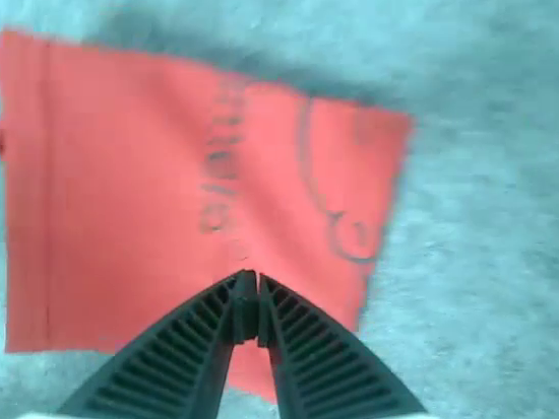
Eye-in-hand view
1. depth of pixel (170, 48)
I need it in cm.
21.0cm.
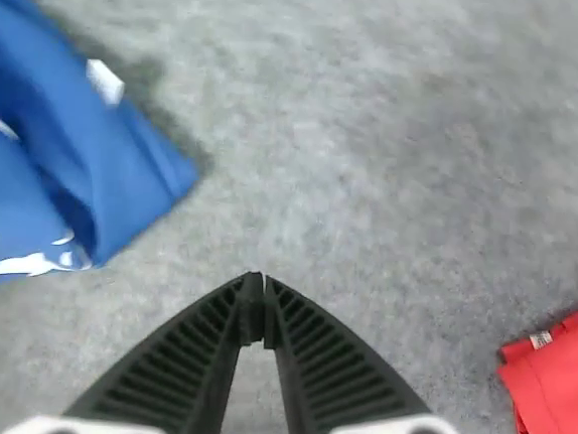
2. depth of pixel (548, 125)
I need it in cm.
23.0cm.
